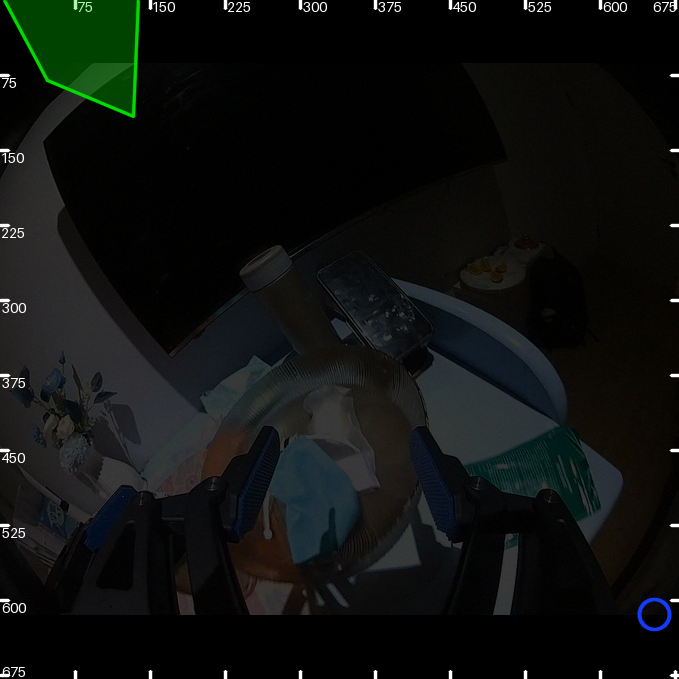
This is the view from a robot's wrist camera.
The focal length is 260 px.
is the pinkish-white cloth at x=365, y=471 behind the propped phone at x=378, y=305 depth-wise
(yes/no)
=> No.
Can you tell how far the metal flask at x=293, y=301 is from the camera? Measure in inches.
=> 13.3 inches.
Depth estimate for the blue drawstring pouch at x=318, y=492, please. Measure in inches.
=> 8.9 inches.
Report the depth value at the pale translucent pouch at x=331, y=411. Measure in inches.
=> 11.5 inches.
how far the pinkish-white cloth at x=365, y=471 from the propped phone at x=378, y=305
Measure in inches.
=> 7.6 inches.
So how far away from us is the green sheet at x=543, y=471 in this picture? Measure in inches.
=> 6.5 inches.
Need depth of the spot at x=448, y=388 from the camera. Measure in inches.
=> 11.5 inches.
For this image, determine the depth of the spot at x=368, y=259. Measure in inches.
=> 13.5 inches.
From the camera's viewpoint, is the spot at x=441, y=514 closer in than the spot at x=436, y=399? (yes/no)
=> Yes.
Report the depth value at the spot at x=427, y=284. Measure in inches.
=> 26.1 inches.
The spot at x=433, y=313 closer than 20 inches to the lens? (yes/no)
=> Yes.
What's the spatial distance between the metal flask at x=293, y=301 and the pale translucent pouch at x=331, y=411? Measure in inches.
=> 6.1 inches.
